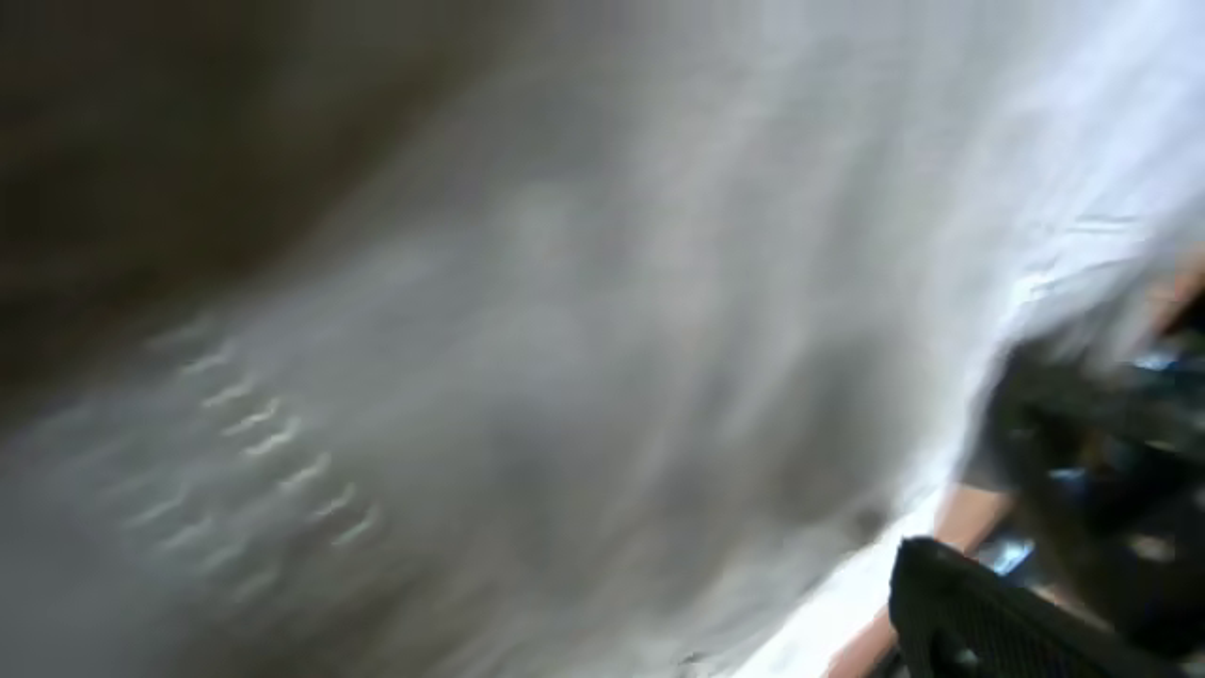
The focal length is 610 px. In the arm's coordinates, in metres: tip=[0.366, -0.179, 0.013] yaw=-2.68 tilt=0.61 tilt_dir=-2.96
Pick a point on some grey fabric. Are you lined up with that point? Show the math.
Grey fabric: pixel (513, 309)
Spot straight below the gripper: (551, 494)
Error right in the image: about -0.001 m
Error up in the image: about 0.035 m
Image right, in the arm's axes = (cos(yaw), sin(yaw)) = (cos(-2.68), sin(-2.68)) = (-0.895, -0.445)
Image up, in the arm's axes = (-sin(yaw), cos(yaw)) = (0.445, -0.895)
Move = error right * image right + error up * image up = -0.001 * (-0.895, -0.445) + 0.035 * (0.445, -0.895) = (0.016, -0.031) m
Target = tip + move = (0.366, -0.179) + (0.016, -0.031) = (0.382, -0.210) m
Length of the move = sqrt(0.016^2 + (-0.031)^2) = 0.035 m
Lined up (within 0.02 m)? 0.035 >= 0.02, so no
